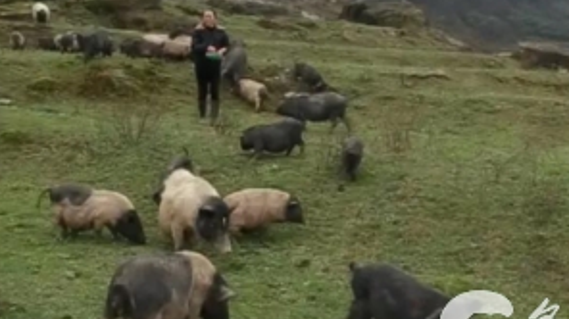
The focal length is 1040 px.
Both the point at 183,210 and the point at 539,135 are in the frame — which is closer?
the point at 183,210

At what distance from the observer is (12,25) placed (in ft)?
81.7

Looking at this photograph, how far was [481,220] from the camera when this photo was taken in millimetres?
11269

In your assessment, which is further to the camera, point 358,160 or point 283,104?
point 283,104

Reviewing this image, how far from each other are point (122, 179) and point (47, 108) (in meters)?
4.76

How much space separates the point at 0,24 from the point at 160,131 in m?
11.6

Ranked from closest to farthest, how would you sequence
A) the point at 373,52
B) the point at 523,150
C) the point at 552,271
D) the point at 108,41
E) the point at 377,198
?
the point at 552,271 < the point at 377,198 < the point at 523,150 < the point at 108,41 < the point at 373,52

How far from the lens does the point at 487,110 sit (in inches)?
766

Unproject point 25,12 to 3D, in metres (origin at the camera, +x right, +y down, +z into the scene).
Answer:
(-6.75, -3.84, 27.11)

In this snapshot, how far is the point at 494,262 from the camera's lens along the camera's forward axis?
1032 cm

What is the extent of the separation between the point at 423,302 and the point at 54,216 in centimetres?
482

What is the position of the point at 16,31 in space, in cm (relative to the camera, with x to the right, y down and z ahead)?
(-622, -296, 2409)

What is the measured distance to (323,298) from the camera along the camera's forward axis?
9154 mm

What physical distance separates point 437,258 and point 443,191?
1.79 metres

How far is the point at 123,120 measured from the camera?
51.7 ft

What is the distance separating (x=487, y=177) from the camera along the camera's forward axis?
12.7 metres

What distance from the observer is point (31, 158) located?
13930 millimetres

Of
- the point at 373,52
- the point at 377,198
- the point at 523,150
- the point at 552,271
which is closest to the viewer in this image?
the point at 552,271

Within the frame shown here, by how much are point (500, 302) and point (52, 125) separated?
8.29 meters

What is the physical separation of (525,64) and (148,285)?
73.7 feet

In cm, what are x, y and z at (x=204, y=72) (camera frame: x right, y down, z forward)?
(-125, -137, 1626)

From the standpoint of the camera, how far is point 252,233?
11.1m
